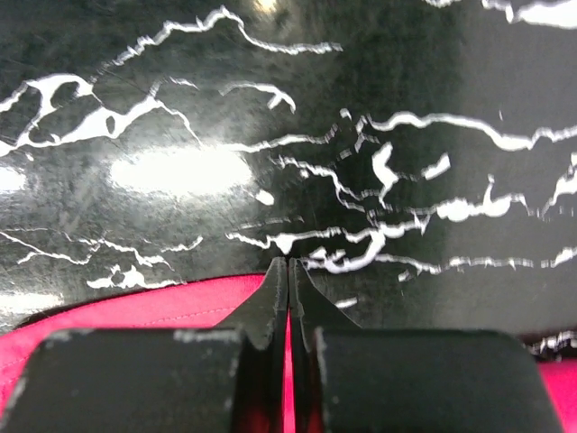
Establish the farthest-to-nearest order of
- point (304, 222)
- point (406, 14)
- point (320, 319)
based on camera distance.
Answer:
point (304, 222) > point (406, 14) > point (320, 319)

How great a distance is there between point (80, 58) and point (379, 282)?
0.481 ft

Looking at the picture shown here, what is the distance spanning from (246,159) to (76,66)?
0.071 metres

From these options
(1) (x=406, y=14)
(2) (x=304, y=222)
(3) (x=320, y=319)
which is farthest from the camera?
(2) (x=304, y=222)

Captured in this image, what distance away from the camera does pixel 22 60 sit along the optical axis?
12.9 centimetres

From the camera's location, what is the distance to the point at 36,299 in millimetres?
163

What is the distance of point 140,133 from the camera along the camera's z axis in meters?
0.136

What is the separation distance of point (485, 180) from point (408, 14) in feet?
0.223

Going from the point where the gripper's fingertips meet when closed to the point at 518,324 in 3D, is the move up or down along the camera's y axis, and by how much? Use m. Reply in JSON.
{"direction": "down", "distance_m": 0.028}

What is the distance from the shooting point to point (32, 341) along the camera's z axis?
0.162 meters

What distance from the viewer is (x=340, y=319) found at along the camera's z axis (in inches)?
3.33

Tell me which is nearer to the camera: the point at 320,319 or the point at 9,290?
the point at 320,319

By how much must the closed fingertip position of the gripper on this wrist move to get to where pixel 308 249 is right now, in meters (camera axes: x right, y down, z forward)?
(0.009, -0.007, 0.000)

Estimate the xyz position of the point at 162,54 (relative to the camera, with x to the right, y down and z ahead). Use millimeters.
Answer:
(-47, -60, 127)

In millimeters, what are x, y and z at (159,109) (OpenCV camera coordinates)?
(-50, -42, 133)

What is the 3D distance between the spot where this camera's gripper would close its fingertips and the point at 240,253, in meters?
0.021

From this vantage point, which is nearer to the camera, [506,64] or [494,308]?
[506,64]

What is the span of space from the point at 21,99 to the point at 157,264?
3.23 inches

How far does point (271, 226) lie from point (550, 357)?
0.473 feet

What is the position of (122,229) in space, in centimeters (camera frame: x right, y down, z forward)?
(-7.2, 0.4, 15.0)

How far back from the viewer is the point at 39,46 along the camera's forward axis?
0.127 meters

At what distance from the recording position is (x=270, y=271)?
0.129 m

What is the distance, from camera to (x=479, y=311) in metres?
0.157

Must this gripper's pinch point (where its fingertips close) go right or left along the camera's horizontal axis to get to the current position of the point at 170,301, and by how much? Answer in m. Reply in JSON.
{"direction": "left", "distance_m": 0.053}

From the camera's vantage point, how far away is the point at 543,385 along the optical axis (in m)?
0.032

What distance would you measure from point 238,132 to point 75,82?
6.3 cm
